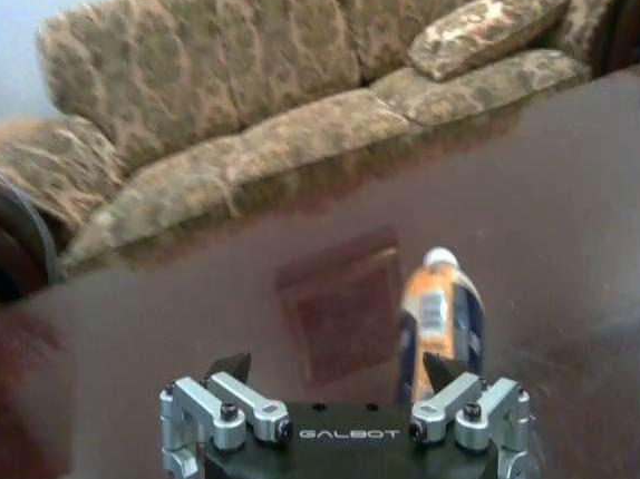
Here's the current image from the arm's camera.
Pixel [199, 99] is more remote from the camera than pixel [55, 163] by 0.30 m.
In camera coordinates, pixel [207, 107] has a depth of 1.55 m.
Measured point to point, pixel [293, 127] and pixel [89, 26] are 0.96 m apart.
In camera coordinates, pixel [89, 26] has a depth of 1.48 m.
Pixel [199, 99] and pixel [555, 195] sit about 1.42 m from each other.
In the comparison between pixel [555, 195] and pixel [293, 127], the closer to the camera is pixel [555, 195].
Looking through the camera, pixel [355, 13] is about 1.54 m away.
